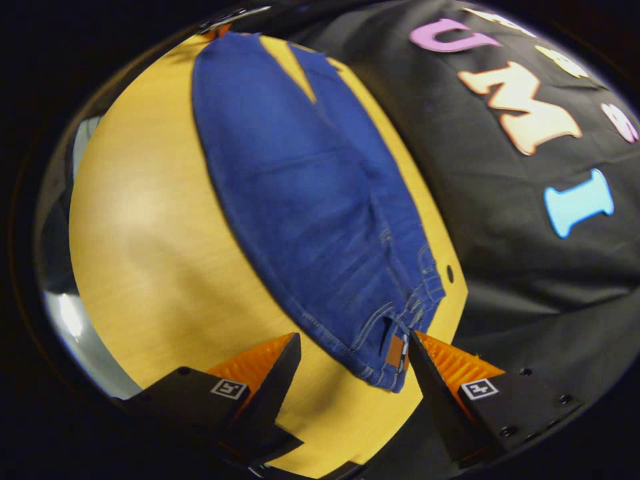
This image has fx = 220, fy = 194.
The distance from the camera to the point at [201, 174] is 16 centimetres.
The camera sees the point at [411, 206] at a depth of 44 centimetres.
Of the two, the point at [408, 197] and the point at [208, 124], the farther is the point at [408, 197].
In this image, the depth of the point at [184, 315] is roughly 12 centimetres.
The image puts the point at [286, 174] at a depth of 23 centimetres.
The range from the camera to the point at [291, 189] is 23 centimetres.
